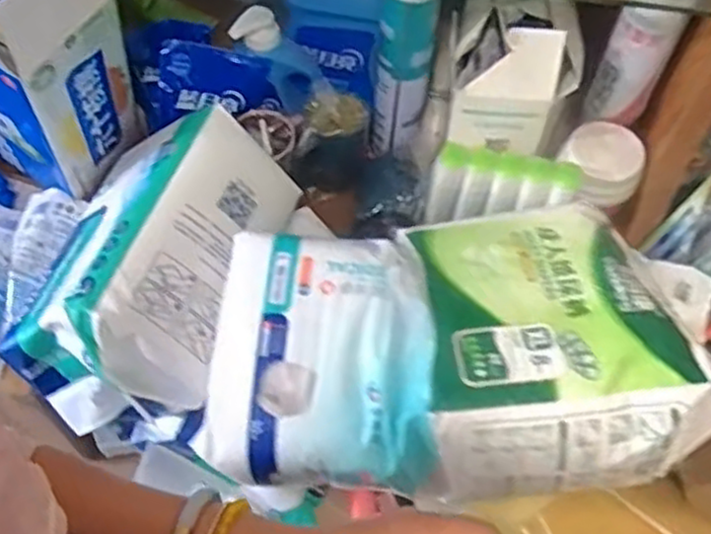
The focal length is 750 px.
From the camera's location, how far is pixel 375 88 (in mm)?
975

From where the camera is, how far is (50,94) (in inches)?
30.80

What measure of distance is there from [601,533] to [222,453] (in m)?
0.455

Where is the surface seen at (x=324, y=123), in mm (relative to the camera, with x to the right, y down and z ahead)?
(-40, -181, 966)

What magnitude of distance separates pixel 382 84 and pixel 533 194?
0.783 ft

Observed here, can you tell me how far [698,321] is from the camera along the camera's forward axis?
2.600ft

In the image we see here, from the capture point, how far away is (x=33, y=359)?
806 mm

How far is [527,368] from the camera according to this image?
0.677 m

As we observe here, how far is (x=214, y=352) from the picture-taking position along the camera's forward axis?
73.6 cm

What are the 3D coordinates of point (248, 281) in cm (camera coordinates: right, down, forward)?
(-10.6, 1.5, 73.9)

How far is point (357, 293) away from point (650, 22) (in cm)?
42.6

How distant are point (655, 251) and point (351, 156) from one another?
1.335 feet

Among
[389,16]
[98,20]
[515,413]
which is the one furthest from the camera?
[389,16]

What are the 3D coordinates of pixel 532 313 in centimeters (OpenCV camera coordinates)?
(16.4, 4.4, 71.6)

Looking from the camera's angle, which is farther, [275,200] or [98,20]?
[275,200]

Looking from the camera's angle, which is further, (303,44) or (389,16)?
(303,44)

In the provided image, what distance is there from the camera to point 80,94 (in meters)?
0.822

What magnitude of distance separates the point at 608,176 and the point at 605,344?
0.297 metres

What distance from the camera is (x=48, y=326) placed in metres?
0.743

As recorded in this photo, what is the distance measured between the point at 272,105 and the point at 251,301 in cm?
35.4

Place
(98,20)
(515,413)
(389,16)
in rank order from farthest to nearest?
(389,16), (98,20), (515,413)

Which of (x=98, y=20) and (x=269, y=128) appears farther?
(x=269, y=128)

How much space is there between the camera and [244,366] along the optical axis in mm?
716
